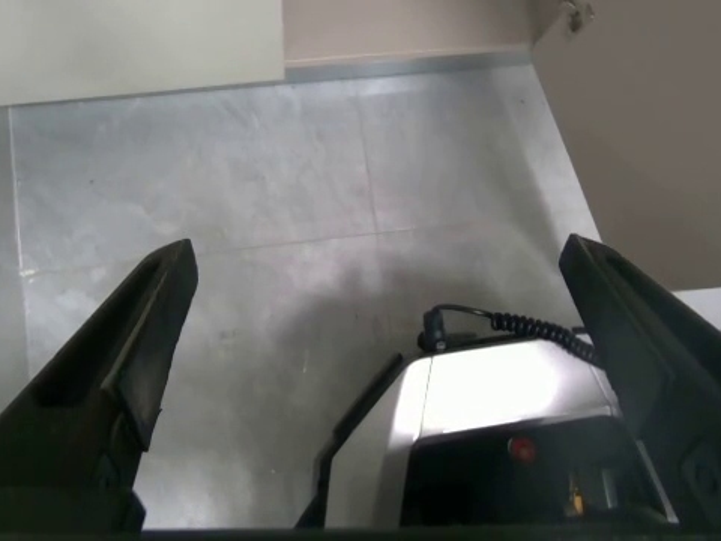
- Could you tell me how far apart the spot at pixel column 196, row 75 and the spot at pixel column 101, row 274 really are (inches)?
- about 12.8 inches
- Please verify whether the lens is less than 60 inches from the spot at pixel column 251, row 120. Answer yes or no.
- yes
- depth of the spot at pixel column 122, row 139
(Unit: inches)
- about 29.3 inches
